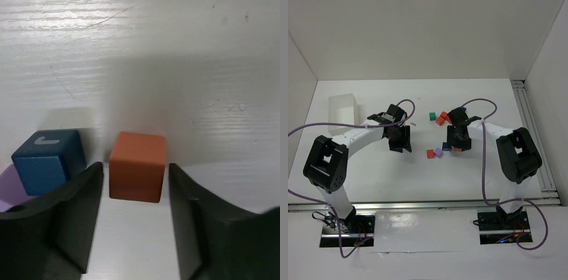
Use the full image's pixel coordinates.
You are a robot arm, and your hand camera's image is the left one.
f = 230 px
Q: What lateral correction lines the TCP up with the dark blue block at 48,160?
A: The left/right gap between the gripper fingers and the dark blue block at 48,160 measures 1.8 in to the left.
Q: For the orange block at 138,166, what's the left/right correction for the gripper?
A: To line the gripper up with the orange block at 138,166, it needs to move 0.1 in to the right.
